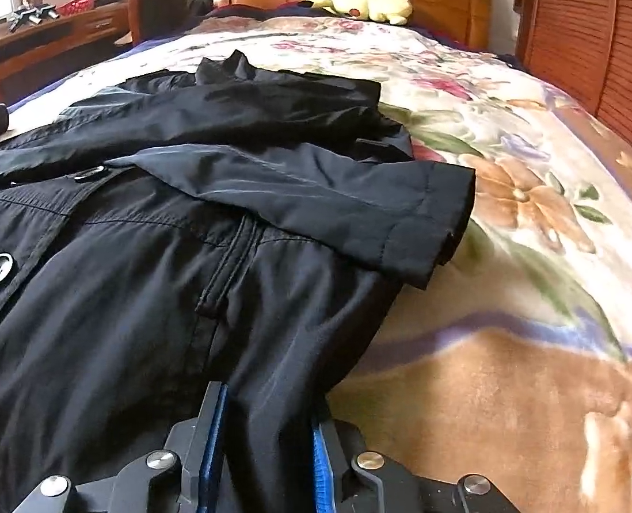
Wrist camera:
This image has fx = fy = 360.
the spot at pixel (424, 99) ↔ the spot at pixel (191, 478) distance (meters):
0.547
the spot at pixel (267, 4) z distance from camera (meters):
1.474
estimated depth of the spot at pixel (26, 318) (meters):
0.112
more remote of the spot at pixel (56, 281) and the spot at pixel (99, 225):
spot at pixel (99, 225)
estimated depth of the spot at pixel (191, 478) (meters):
0.062
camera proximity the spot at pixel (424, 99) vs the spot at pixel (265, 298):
spot at pixel (265, 298)
